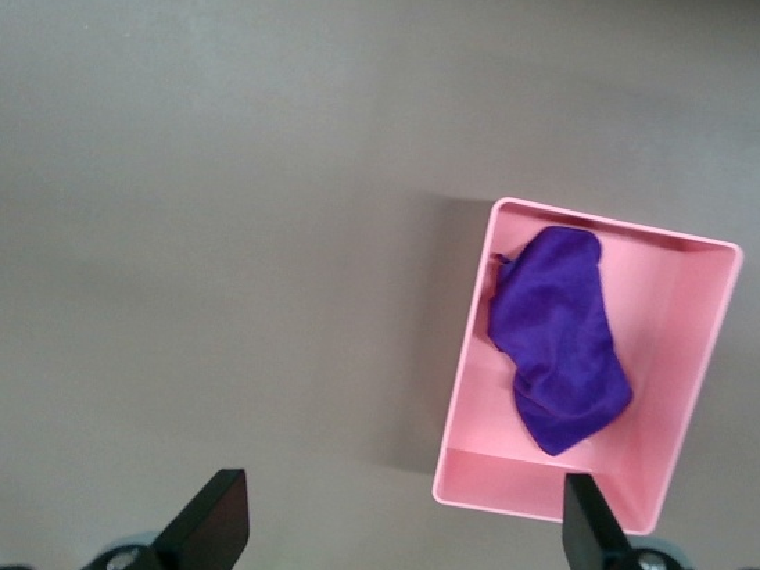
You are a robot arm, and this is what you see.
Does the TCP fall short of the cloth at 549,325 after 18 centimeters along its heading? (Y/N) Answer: Y
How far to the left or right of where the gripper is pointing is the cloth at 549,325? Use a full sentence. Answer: The lateral move that lines the hand up with the cloth at 549,325 is 12.7 centimeters right.
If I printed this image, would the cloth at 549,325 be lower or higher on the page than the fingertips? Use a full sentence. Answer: In the image, the cloth at 549,325 appears higher than the fingertips.
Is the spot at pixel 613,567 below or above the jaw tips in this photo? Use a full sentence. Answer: The spot at pixel 613,567 appears below the jaw tips in the photo.
